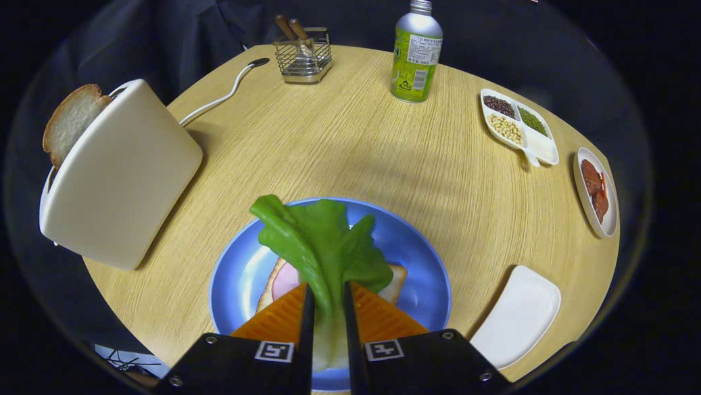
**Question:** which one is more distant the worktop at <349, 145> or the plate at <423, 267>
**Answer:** the worktop

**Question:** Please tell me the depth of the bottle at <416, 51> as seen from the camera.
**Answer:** 21.6 cm

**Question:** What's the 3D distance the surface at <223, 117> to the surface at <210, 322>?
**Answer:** 35.9 cm

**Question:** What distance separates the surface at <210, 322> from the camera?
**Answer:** 16.4 cm

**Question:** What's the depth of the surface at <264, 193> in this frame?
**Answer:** 24.2 cm

